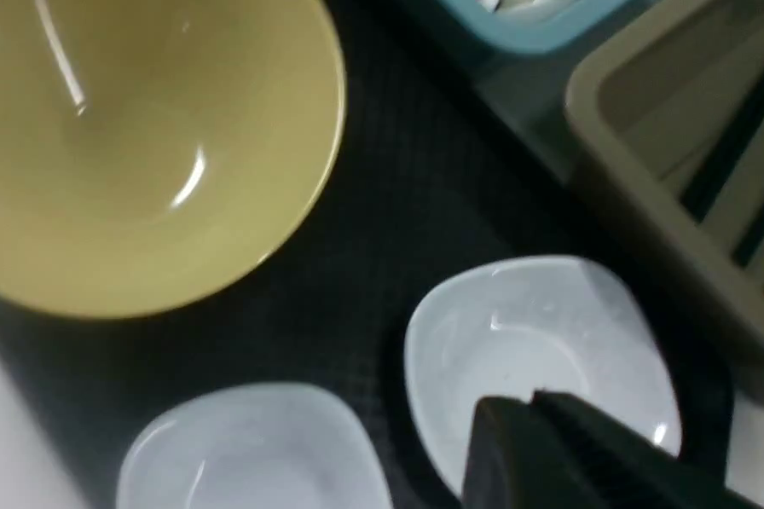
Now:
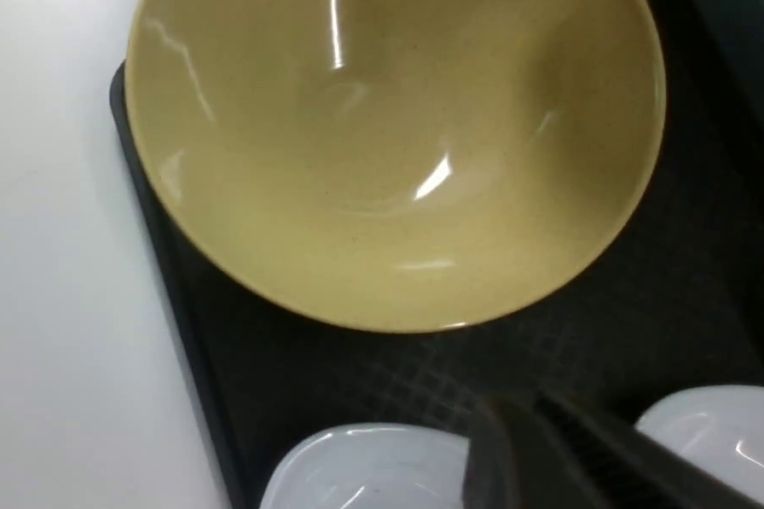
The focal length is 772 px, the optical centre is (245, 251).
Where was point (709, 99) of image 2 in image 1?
[402, 51]
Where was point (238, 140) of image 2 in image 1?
[16, 194]
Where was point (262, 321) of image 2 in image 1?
[88, 345]
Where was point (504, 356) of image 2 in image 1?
[301, 307]
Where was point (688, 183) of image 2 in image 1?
[407, 122]
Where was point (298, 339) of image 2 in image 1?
[125, 350]
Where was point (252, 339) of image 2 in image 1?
[84, 363]
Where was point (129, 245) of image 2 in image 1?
out of view
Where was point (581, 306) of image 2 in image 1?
[351, 246]
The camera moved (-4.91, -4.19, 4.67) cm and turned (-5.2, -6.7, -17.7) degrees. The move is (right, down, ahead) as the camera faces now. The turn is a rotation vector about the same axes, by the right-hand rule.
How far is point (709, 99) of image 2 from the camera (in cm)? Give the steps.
Match in image 1: (402, 51)
Lens distortion: small
Corrected for the turn = (402, 51) rotated by (5.2, 6.7, 17.7) degrees = (572, 42)
Shift in x = 572 − 709 = -137 px
Pixels from centre = 572 − 245 = 327 px
Depth = (focal length × move right − pixels from centre × move ahead) / shift = (772 × (-4.91) − 327 × 4.67) / (-137) = (-3790.52 − 1527.09) / (-137) = -5317.61 / (-137) = 38.8 cm
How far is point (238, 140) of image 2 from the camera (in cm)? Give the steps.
Match in image 1: (16, 194)
Lens distortion: small
Corrected for the turn = (16, 194) rotated by (5.2, 6.7, 17.7) degrees = (146, 73)
Shift in x = 146 − 238 = -92 px
Pixels from centre = 146 − 245 = -99 px
Depth = (focal length × move right − pixels from centre × move ahead) / shift = (772 × (-4.91) − (-99) × 4.67) / (-92) = (-3790.52 − (-462.33)) / (-92) = -3328.19 / (-92) = 36.2 cm
